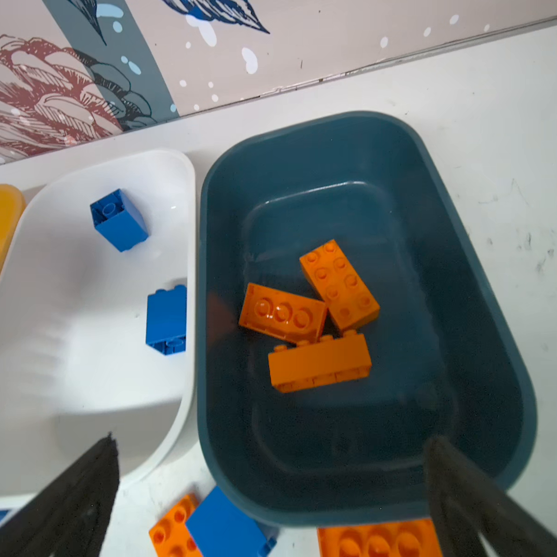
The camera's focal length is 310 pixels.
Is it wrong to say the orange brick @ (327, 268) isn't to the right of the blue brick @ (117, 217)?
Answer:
yes
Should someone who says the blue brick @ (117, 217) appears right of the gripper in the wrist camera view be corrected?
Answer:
yes
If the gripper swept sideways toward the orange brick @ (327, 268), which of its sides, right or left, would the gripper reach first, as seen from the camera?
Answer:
left
